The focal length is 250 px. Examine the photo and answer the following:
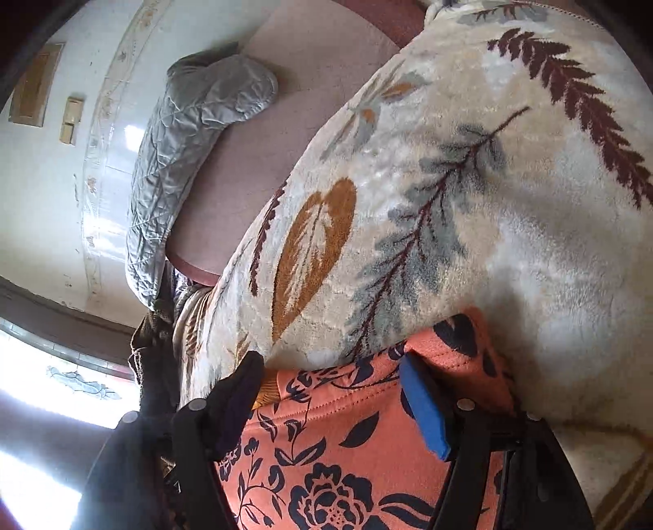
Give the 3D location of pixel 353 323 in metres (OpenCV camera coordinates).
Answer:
(0.016, 0.026, 0.176)

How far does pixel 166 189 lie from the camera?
342 millimetres

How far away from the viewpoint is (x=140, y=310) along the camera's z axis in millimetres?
1145

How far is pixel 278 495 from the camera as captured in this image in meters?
0.133

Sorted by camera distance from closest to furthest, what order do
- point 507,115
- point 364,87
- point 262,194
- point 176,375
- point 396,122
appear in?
point 507,115 < point 396,122 < point 364,87 < point 262,194 < point 176,375

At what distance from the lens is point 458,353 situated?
0.298 ft

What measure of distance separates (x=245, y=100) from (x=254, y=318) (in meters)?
0.312

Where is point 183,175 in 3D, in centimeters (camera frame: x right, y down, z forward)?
(-25.0, -19.0, 34.2)

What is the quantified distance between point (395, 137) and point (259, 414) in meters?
0.264

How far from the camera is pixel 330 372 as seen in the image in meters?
0.157

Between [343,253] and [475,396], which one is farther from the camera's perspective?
[343,253]

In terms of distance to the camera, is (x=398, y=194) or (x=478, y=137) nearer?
(x=478, y=137)

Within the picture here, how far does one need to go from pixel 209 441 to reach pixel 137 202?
49.4cm

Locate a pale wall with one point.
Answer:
(48,203)

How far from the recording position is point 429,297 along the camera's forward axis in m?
0.130

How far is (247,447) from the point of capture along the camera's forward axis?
18.6cm

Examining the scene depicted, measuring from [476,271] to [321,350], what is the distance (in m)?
0.132

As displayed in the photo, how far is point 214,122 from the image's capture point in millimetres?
292
